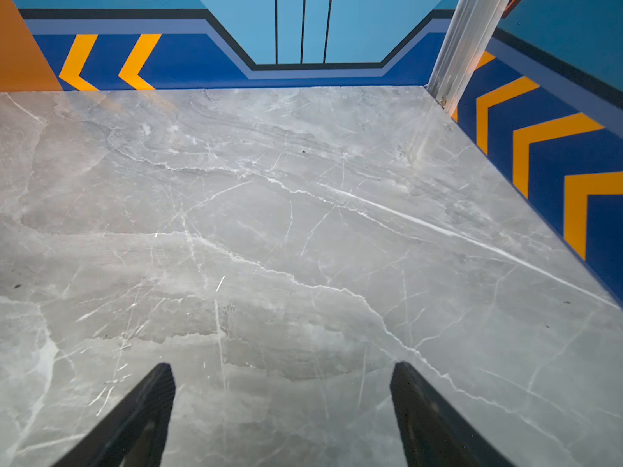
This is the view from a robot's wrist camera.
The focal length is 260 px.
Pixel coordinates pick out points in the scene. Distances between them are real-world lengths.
So how far is point (x=163, y=423) from point (x=593, y=335)?
25.1 cm
Can you tell how far point (x=528, y=121) is from the camera?
32.9 cm
point (x=163, y=423) further than 3.3 cm from cam
Yes
Tell me if point (x=148, y=332) is farther away than point (x=322, y=208).
No
Estimate how far point (x=351, y=249) lies from point (x=148, y=332) in the physical scene.
15.0 cm
For this photo, is point (x=593, y=335) or point (x=326, y=46) closer to the camera?
Point (x=593, y=335)
depth of point (x=351, y=249)
21.0 cm
